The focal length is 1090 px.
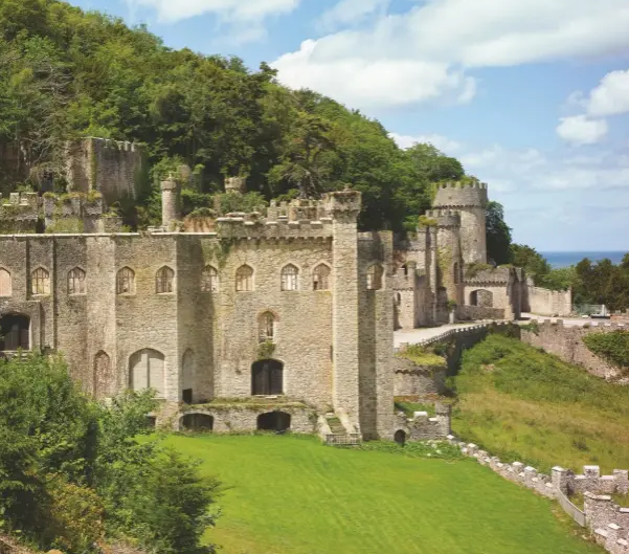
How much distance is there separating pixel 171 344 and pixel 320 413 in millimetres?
6546

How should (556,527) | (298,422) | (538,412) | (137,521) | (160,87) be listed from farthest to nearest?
(160,87)
(538,412)
(298,422)
(556,527)
(137,521)

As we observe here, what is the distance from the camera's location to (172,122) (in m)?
67.7

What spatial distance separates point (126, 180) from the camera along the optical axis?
199ft

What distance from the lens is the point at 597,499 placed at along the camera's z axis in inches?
1316

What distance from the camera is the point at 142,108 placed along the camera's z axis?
67.9 meters

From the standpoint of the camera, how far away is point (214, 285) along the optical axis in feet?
145

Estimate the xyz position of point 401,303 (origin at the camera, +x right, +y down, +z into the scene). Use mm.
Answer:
(5693, 1715, 71612)

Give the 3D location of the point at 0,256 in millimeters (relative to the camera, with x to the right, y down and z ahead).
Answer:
(-12399, -827, 43196)

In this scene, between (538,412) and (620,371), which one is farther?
(620,371)

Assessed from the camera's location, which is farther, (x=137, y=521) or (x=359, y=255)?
(x=359, y=255)

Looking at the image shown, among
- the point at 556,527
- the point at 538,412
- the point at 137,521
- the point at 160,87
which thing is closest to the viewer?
the point at 137,521

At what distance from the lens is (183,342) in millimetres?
43558

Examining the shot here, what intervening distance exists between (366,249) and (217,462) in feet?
38.0

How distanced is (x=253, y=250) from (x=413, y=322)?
29.0 meters

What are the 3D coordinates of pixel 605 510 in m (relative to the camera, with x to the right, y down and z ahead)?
(8.84, 7.09, 33.18)

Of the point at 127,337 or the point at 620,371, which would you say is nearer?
the point at 127,337

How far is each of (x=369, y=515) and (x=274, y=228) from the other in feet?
49.8

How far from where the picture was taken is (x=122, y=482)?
1104 inches

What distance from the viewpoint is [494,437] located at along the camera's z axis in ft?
157

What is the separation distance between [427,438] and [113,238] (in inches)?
582

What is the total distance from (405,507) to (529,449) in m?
14.2

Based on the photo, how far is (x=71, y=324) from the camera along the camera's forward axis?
43696 mm
